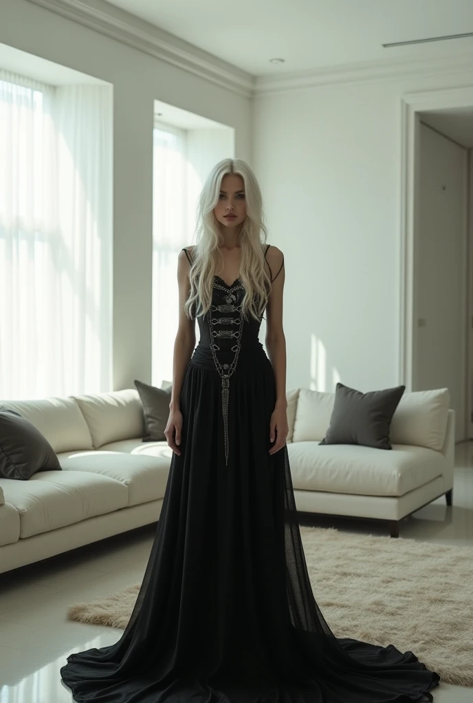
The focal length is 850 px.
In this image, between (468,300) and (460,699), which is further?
(468,300)

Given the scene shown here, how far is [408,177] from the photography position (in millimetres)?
7078

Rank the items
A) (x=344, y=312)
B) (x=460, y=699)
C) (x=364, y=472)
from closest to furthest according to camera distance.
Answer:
(x=460, y=699) < (x=364, y=472) < (x=344, y=312)

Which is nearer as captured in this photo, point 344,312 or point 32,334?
point 32,334

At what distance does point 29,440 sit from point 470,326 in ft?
19.3

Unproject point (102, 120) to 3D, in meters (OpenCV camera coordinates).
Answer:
(-0.94, -1.62, 5.95)

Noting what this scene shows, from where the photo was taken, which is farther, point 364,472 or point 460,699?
point 364,472

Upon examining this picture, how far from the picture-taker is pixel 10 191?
5.47m

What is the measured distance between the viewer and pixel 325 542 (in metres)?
4.73

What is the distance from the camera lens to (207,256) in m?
2.88

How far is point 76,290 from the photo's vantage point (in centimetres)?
595

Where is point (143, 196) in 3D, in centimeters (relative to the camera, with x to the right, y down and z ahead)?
(-69, -116, 631)

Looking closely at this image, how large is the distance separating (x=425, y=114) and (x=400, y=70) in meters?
0.44

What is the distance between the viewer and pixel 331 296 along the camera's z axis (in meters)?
7.46

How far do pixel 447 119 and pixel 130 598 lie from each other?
534 cm

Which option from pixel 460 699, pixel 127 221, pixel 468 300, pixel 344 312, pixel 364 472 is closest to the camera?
pixel 460 699

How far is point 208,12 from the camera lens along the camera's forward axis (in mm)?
5906

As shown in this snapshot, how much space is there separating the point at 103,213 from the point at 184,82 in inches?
59.5

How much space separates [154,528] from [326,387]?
108 inches

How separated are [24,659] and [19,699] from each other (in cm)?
34

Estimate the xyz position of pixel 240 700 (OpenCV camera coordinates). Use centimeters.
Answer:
(1, 106, 257)

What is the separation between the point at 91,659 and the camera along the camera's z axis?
2939mm

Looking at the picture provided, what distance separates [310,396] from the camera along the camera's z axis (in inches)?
233
